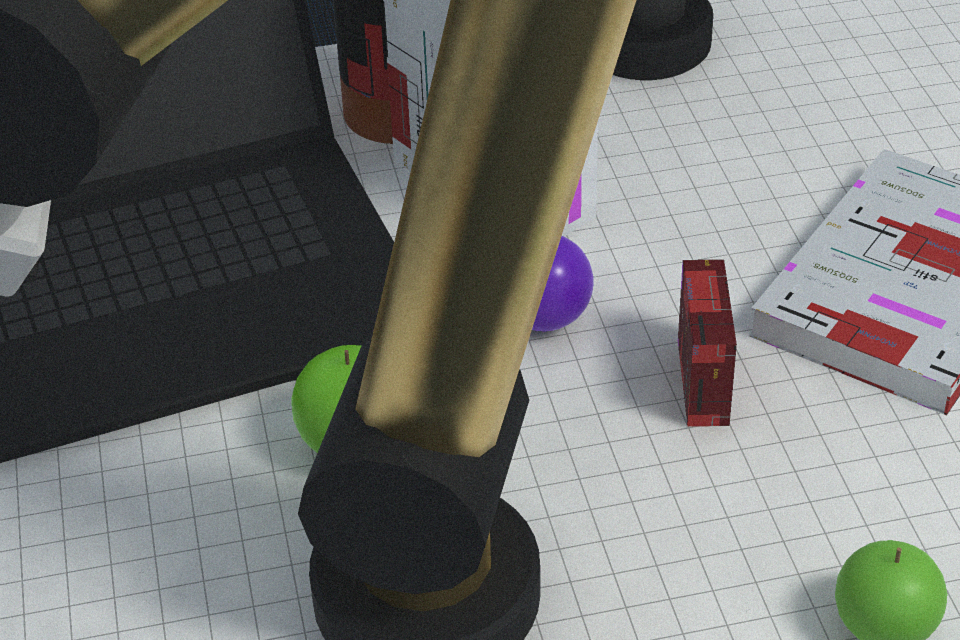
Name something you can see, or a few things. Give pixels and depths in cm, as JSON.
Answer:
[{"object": "laptop", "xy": [196, 244], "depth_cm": 131.3}, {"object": "box", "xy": [706, 343], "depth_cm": 113.7}]

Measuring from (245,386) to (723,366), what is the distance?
308 mm

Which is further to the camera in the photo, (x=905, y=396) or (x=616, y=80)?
(x=616, y=80)

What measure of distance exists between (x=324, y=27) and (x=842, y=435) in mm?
1961

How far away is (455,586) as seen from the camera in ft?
3.371

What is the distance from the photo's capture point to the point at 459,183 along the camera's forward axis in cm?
82.8

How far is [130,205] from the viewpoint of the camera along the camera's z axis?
1349 millimetres

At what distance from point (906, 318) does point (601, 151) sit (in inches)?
11.51

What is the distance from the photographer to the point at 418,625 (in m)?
1.026

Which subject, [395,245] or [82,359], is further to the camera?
[82,359]

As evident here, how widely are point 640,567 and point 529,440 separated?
0.124 metres

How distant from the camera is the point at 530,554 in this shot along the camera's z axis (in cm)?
106.3

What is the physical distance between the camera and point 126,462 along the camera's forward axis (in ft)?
3.852

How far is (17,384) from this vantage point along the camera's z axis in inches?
47.74

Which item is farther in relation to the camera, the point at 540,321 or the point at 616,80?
the point at 616,80

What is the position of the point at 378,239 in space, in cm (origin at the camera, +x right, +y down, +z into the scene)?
(-7.1, -5.7, 131.4)

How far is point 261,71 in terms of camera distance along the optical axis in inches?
54.34

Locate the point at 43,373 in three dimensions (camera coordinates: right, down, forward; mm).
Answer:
(-285, 35, 1220)
